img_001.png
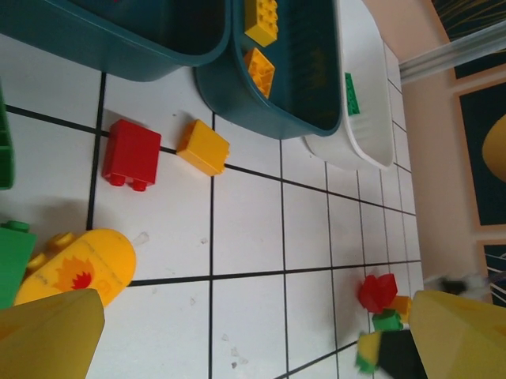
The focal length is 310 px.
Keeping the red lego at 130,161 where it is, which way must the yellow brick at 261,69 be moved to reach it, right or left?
left
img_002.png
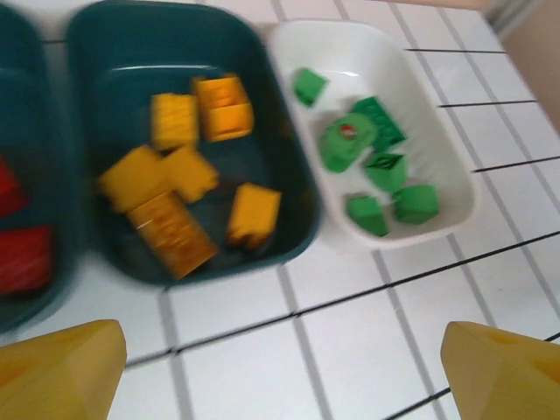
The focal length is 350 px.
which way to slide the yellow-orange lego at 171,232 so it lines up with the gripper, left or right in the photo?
right
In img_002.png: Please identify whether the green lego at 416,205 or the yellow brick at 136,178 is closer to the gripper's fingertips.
the yellow brick
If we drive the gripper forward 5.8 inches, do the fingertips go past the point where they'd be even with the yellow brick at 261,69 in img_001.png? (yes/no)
no
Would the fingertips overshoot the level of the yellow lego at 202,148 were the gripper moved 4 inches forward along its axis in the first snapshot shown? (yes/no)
no
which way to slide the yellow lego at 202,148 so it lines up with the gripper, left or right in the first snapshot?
right
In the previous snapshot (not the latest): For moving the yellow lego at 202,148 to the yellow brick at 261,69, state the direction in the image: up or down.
up
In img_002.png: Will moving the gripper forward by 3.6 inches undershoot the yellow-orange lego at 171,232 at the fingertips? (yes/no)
yes
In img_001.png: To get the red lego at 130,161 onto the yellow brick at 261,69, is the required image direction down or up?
up
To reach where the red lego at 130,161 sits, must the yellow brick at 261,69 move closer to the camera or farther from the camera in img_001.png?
closer
